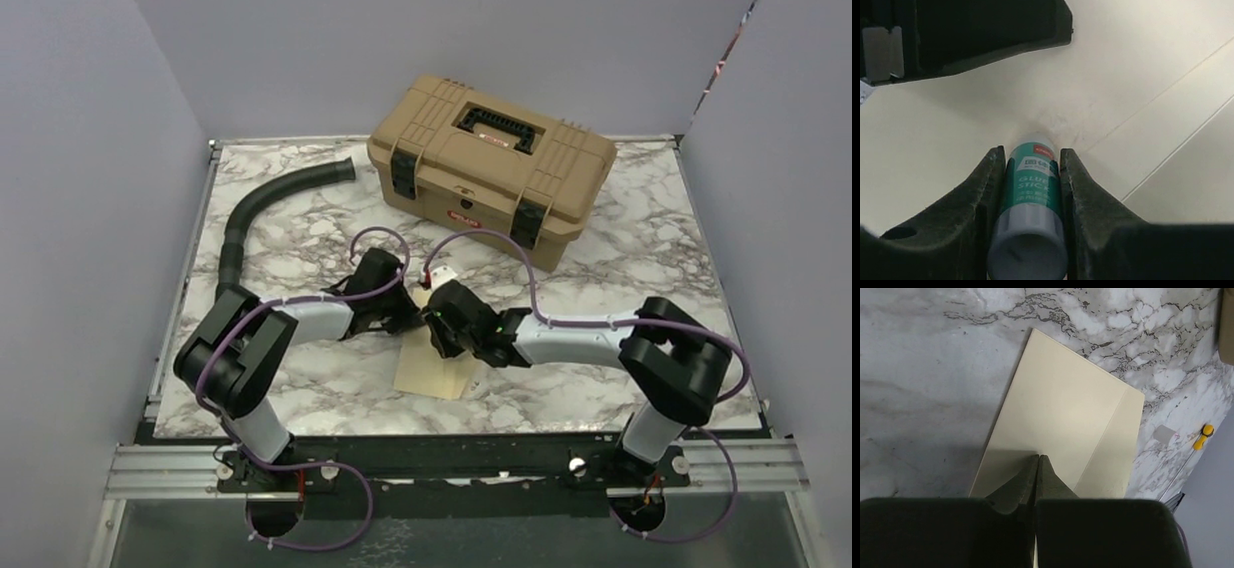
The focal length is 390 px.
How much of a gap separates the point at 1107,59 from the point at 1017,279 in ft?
0.308

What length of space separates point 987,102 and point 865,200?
0.073 metres

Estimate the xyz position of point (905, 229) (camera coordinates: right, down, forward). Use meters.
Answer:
(-0.028, 0.018, 0.079)

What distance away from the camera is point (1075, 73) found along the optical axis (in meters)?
0.161

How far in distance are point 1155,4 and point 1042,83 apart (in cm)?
5.6

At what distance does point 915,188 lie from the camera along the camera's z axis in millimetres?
178

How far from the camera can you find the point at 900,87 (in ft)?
0.554

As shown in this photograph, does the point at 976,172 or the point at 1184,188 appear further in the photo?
the point at 1184,188

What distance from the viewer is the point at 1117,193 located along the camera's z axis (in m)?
0.170

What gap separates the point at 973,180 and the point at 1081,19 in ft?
0.270

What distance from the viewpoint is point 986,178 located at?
114mm

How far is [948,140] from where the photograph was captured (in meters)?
0.172

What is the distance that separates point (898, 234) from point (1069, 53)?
0.106 meters

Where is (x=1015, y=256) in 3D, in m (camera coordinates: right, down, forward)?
(-0.008, 0.029, 0.102)

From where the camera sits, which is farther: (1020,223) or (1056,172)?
(1056,172)

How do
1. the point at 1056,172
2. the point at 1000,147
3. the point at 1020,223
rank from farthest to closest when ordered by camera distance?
the point at 1000,147 → the point at 1056,172 → the point at 1020,223

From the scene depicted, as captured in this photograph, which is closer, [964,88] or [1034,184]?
[1034,184]

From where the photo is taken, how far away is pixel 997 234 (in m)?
0.102

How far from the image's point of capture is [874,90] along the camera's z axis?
0.559ft

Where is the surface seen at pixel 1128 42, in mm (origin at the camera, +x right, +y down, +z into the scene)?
(33, -40, 156)

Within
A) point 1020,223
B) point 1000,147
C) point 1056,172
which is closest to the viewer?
point 1020,223

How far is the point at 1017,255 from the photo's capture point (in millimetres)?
102

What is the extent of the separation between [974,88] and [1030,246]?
0.086 metres
